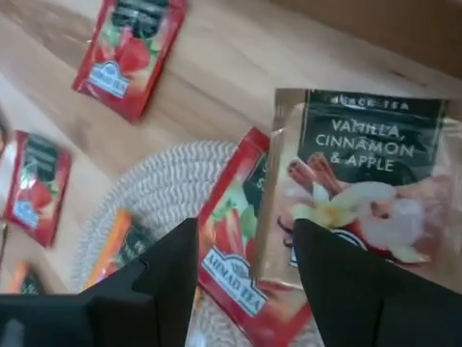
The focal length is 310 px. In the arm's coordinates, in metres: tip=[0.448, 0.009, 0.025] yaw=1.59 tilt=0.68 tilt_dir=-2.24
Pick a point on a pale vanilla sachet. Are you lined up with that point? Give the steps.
Pale vanilla sachet: at (370, 183)
Spot straight below the gripper: (271, 222)
Gap right in the image ≈ 0.037 m
Gap up in the image ≈ 0.015 m
Image right, in the arm's axes = (cos(yaw), sin(yaw)) = (cos(1.59), sin(1.59)) = (-0.019, 1.000)
Image up, in the arm's axes = (-sin(yaw), cos(yaw)) = (-1.000, -0.019)
Move = gap right · image right + gap up · image up = 0.037 · (-0.019, 1.000) + 0.015 · (-1.000, -0.019) = (-0.016, 0.037) m
Goal = tip + move = (0.448, 0.009) + (-0.016, 0.037) = (0.432, 0.046) m
Distance to move = √((-0.016)² + 0.037²) = 0.040 m
Lined up (within 0.02 m)? 0.040 ≥ 0.02, so no
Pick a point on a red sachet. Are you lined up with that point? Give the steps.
Red sachet: at (239, 240)
Spot straight below the gripper: (271, 222)
Gap right in the image ≈ -0.014 m
Gap up in the image ≈ -0.009 m
Image right, in the arm's axes = (cos(yaw), sin(yaw)) = (cos(1.59), sin(1.59)) = (-0.019, 1.000)
Image up, in the arm's axes = (-sin(yaw), cos(yaw)) = (-1.000, -0.019)
Move = gap right · image right + gap up · image up = -0.014 · (-0.019, 1.000) + (-0.009) · (-1.000, -0.019) = (0.009, -0.014) m
Goal = tip + move = (0.448, 0.009) + (0.009, -0.014) = (0.457, -0.005) m
Distance to move = √(0.009² + (-0.014)²) = 0.017 m
Lined up (within 0.02 m)? 0.017 < 0.02, so yes
